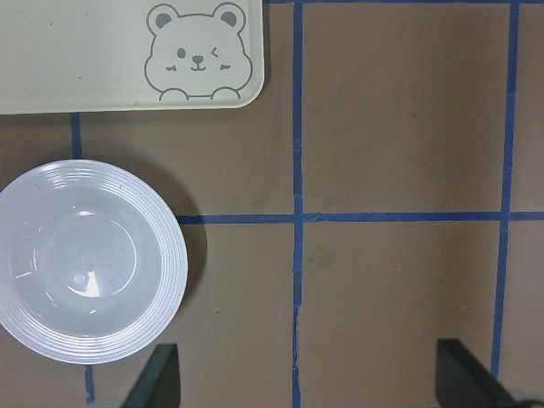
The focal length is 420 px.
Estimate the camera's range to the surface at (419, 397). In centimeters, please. The camera is 51.4 cm from the surface at (419, 397).
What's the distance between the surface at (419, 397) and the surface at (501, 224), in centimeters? Roughly 22.9 cm.
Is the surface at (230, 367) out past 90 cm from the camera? No.
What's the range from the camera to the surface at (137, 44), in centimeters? Approximately 44.7 cm.
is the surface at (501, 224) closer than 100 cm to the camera Yes.
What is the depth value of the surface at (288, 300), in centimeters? It's about 49.3 cm away.
